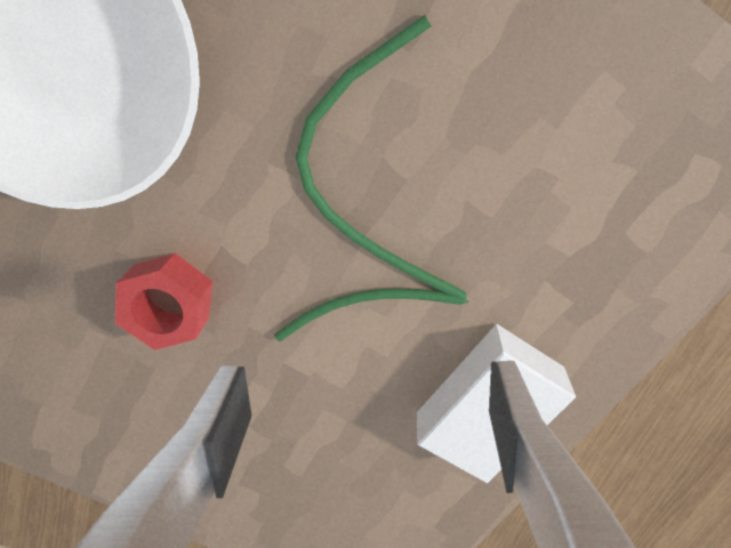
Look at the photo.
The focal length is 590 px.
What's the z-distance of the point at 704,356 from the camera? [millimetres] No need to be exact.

301

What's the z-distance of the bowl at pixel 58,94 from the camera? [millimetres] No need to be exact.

262

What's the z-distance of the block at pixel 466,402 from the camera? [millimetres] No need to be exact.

290

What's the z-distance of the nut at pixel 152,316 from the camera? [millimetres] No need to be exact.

302

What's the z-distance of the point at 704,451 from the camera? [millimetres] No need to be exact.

328

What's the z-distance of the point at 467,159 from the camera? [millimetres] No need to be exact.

265

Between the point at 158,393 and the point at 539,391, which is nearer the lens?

point at 539,391

